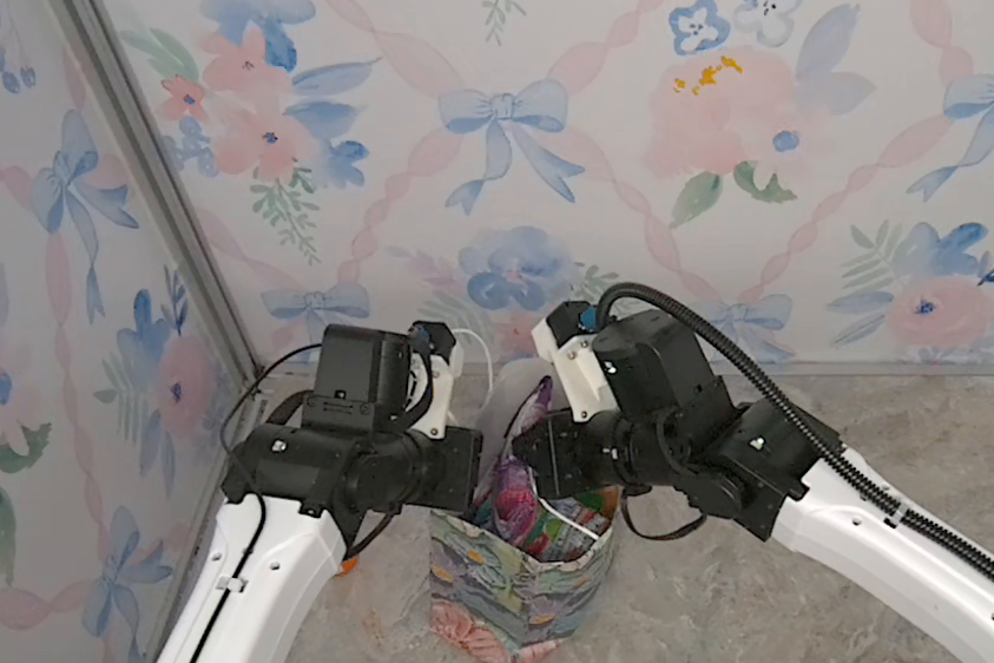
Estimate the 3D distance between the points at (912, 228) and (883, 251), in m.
0.045
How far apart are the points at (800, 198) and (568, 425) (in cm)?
56.1
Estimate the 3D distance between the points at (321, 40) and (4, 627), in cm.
64.2
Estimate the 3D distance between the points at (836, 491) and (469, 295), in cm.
76.3
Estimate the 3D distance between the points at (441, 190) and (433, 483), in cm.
50.9
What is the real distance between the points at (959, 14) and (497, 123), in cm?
50.2
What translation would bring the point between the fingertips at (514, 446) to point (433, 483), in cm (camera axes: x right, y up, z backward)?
-5.5, -3.0, 7.1
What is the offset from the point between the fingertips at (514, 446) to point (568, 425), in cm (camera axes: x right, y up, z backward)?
5.2, 1.5, 9.0
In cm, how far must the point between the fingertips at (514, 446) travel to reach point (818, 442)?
29.5
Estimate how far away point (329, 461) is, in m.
0.528
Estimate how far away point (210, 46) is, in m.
0.918
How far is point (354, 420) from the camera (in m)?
0.582
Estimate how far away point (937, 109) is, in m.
0.981
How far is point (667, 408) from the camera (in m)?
0.576
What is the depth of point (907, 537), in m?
0.521
